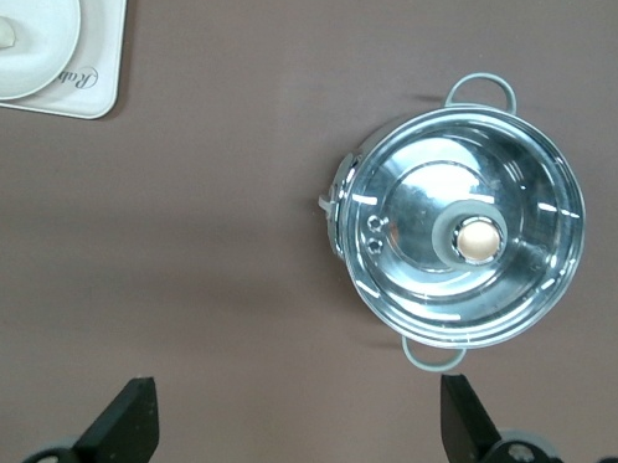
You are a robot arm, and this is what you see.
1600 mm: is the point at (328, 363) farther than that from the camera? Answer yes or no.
No.
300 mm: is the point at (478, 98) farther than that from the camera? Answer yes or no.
Yes.
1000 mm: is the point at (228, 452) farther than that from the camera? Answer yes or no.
No.
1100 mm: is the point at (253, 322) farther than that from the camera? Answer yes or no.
No.
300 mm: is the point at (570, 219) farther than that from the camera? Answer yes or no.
Yes.
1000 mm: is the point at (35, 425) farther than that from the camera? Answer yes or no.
No.
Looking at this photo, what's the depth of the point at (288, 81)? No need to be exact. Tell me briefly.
Estimated at 579 mm.
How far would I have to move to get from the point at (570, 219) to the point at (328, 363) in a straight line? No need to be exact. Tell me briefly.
Roughly 341 mm in a straight line.
